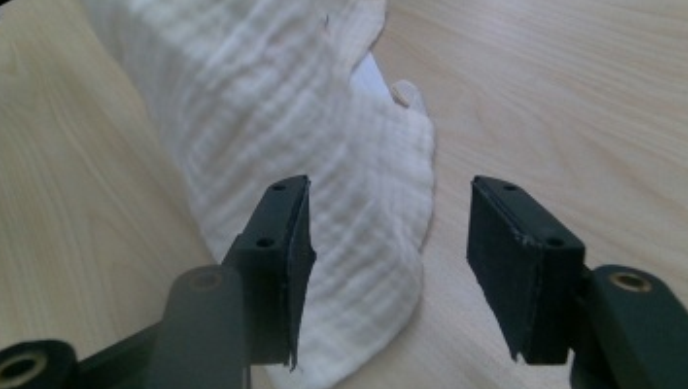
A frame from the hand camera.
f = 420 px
Pixel (430, 238) or pixel (68, 282): which one is nearer the camera?
Answer:
pixel (430, 238)
Depth to pixel (74, 242), please. Use cm. Number only.
Answer:
21.9
Quick one: depth of pixel (411, 380)? Use cm. Number only.
Answer:
14.3
How far does the camera sit from pixel (580, 181)? Use cm. Number only.
Answer:
17.1
Work out how far pixel (451, 28) is from the camera's viewpoint. Use cm. Number only.
Answer:
24.8
Estimate the camera's range to pixel (580, 265). Use cm. Number only.
Answer:
6.9
